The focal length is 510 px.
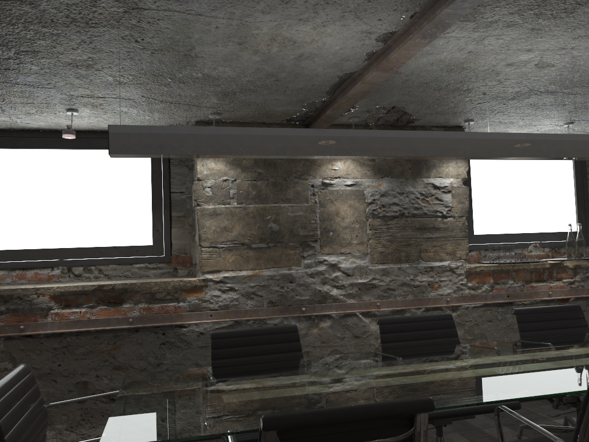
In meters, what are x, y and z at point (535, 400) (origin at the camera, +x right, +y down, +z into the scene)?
(1.88, 1.40, 3.98)

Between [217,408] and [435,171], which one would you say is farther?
[435,171]

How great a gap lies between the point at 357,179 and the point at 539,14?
6.13 feet

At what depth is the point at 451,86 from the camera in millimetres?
2931

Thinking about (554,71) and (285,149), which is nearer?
(285,149)

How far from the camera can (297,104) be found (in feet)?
10.5

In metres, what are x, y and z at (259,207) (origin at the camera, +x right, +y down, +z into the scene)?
(-0.25, -0.09, 3.56)

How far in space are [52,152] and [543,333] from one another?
348 centimetres

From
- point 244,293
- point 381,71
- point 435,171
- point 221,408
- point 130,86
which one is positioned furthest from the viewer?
point 435,171

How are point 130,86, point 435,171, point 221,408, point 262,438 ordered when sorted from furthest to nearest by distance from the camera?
point 435,171 → point 130,86 → point 221,408 → point 262,438

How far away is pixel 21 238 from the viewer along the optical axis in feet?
11.7

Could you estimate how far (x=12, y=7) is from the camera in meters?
1.83

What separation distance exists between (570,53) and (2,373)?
365 cm

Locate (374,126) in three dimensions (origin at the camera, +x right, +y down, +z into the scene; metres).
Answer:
(0.60, -0.71, 3.82)

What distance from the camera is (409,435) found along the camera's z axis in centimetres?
138

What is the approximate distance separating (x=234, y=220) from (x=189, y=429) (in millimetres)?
2062

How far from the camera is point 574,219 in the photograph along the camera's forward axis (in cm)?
463

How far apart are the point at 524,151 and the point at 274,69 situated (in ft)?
4.11

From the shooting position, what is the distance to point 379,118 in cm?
371

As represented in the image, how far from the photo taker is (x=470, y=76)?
278cm

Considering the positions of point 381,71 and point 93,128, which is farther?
point 93,128

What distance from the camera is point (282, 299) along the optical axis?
140 inches

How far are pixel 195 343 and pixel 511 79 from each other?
253cm
